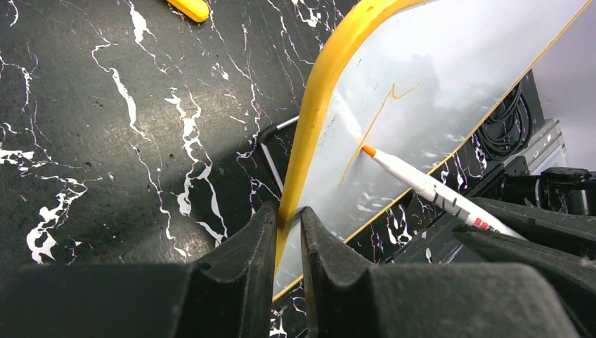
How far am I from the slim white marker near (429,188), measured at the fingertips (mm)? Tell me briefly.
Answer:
Approximately 67 millimetres.
